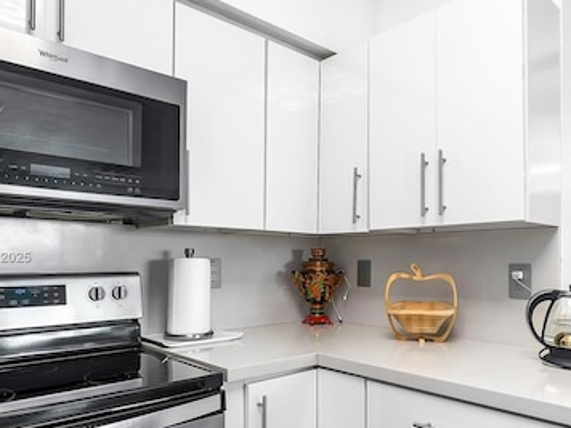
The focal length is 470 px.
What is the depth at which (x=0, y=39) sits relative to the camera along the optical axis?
1.28 metres

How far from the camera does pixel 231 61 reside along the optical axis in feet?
5.86

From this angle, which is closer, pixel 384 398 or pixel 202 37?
pixel 384 398

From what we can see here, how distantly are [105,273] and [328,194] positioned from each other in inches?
35.4

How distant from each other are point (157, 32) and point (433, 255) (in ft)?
4.29

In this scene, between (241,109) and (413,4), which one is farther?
(413,4)

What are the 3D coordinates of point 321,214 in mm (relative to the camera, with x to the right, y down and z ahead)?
(161, 6, 2006)

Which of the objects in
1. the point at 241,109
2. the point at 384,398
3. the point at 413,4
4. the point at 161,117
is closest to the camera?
the point at 384,398

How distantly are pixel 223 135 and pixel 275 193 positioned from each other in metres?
0.30

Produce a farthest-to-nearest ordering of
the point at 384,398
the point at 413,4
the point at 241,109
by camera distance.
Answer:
1. the point at 413,4
2. the point at 241,109
3. the point at 384,398

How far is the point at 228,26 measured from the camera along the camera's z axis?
5.86 feet

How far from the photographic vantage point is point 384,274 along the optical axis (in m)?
2.12

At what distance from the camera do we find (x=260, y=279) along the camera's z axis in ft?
7.00

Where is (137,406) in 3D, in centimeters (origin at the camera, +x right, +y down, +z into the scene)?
(-33, 44, 108)

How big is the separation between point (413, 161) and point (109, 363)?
119 cm

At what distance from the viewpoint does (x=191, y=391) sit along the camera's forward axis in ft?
3.87

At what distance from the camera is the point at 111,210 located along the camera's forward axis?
1.53 m

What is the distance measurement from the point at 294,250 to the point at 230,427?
1.12m

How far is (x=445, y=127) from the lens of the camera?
1.58 metres

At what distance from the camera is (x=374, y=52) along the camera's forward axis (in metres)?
1.86

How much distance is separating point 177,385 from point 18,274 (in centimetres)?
68

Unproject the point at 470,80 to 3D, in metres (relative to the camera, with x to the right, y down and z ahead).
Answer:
(0.61, -0.43, 1.52)
